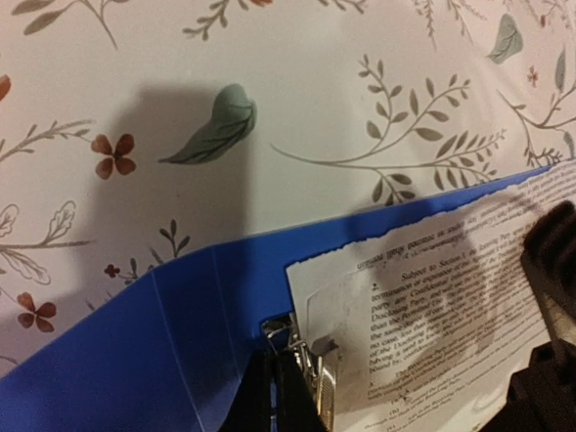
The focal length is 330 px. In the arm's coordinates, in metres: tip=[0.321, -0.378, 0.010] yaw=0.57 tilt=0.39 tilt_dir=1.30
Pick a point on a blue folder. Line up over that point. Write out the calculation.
Blue folder: at (154, 363)
Where the gripper would land: (264, 347)
Error right in the picture ≈ -0.036 m
Error up in the picture ≈ 0.005 m (measured parallel to the ground, though from here the point appears below the landing spot)
Picture right, in the arm's axes = (cos(yaw), sin(yaw)) = (cos(0.57), sin(0.57)) = (0.842, 0.540)
Picture up, in the arm's axes = (-sin(yaw), cos(yaw)) = (-0.540, 0.842)
Move = error right × picture right + error up × picture up = -0.036 × (0.842, 0.540) + 0.005 × (-0.540, 0.842) = (-0.033, -0.015) m
Goal = tip + move = (0.321, -0.378) + (-0.033, -0.015) = (0.288, -0.393) m
Length of the move = √((-0.033)² + (-0.015)²) = 0.036 m
Already lined up (within 0.02 m)? 0.036 ≥ 0.02, so no
